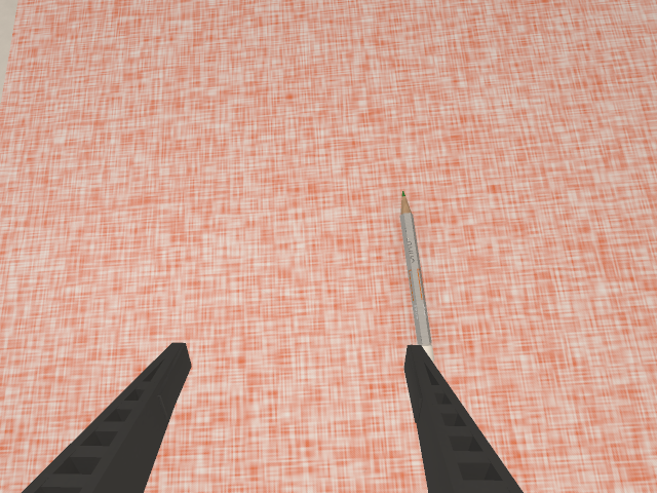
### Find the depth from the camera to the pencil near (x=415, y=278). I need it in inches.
7.9

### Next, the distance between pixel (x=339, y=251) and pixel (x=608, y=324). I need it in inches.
5.8

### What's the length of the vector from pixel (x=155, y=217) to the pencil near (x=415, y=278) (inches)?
6.2

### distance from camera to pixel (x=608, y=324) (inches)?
7.7

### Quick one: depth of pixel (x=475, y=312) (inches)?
7.9

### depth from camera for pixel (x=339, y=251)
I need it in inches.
8.4

